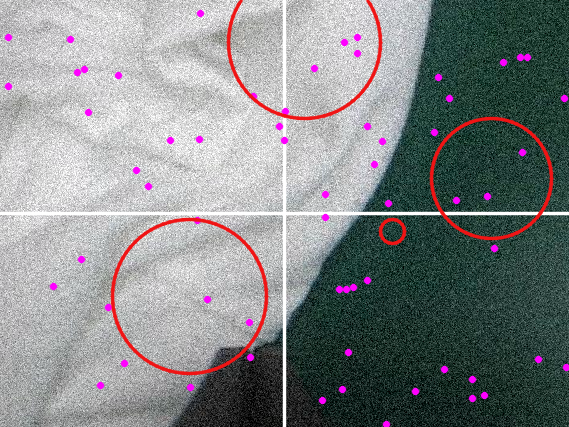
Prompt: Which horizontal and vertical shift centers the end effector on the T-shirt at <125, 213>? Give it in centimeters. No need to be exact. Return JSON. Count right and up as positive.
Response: {"right_cm": -3, "up_cm": 3}

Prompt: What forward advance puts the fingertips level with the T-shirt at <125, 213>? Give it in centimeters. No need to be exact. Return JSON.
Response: {"value_cm": 3}

